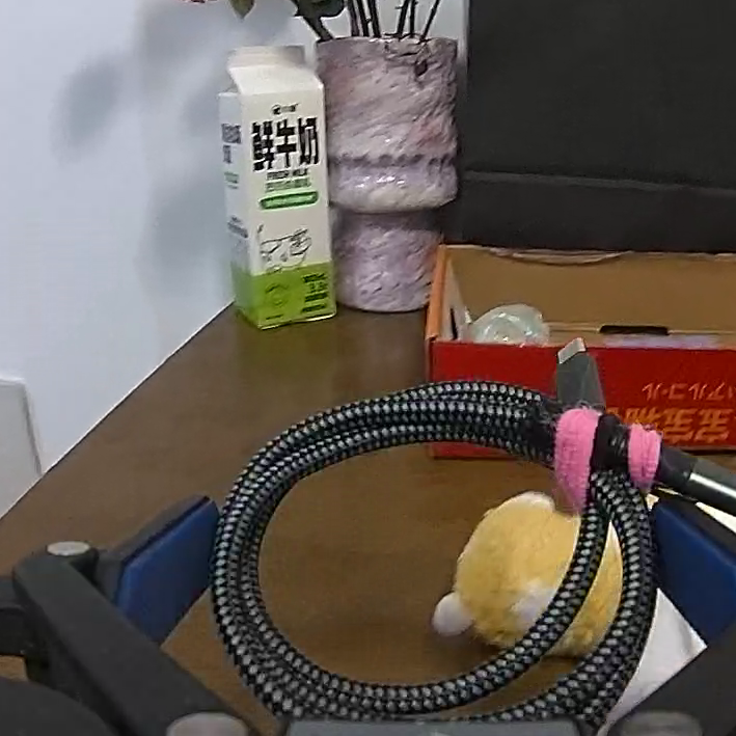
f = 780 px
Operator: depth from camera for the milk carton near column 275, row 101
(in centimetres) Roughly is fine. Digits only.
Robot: 60
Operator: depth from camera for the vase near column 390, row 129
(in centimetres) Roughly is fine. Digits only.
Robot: 63
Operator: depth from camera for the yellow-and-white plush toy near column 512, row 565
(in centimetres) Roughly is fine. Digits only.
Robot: 27
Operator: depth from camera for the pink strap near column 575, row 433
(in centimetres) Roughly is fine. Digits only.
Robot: 15
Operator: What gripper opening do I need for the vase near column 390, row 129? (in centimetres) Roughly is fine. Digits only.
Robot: 11
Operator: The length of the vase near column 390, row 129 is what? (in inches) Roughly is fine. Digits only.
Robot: 9
